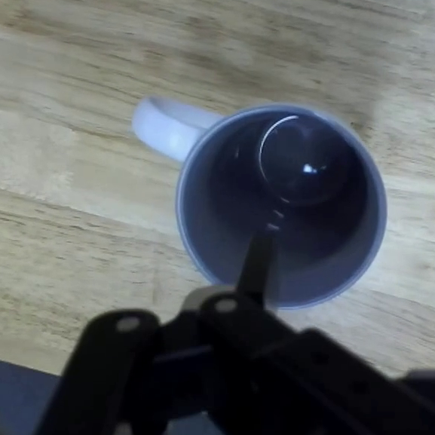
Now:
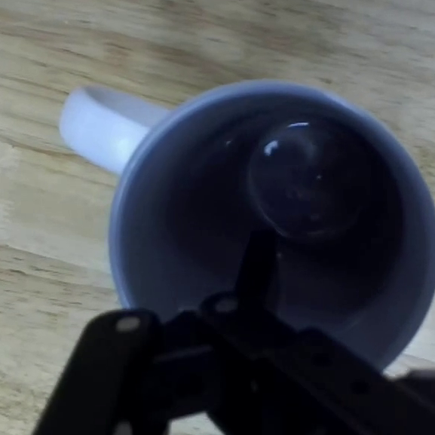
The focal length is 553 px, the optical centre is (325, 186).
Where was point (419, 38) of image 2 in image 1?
[389, 50]
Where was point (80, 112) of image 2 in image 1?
[146, 116]
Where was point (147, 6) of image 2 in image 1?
[177, 22]
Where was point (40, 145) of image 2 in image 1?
[94, 129]
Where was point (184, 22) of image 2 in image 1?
[206, 35]
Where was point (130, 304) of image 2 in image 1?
[189, 244]
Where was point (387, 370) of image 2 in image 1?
[363, 304]
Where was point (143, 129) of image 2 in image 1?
[191, 129]
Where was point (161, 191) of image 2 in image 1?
[203, 170]
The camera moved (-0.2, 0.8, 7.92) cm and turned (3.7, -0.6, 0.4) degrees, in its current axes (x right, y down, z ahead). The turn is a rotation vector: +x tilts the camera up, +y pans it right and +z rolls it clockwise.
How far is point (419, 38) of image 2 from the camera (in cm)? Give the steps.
In image 1: (389, 50)
Lens distortion: small
With the camera's turn undone = (389, 50) rotated by (-3.7, 0.6, -0.4) degrees = (393, 87)
Disparity in y = 87 - 38 = 49 px
Pixels from centre = 87 - 186 = -99 px
Depth = (focal length * move down - pixels from centre * move ahead) / disparity = (553 * 0.8 - (-99) * 7.92) / 49 = (442.4 - (-784.08)) / 49 = 1226.48 / 49 = 25.0 cm
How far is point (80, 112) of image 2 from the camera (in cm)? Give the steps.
In image 1: (146, 116)
Lens distortion: small
With the camera's turn undone = (146, 116) rotated by (-3.7, 0.6, -0.4) degrees = (153, 153)
Disparity in x = 153 - 80 = 73 px
Pixels from centre = 153 - 325 = -172 px
Depth = (focal length * move right - pixels from centre * move ahead) / disparity = (553 * (-0.2) - (-172) * 7.92) / 73 = (-110.6 - (-1362.24)) / 73 = 1251.64 / 73 = 17.1 cm
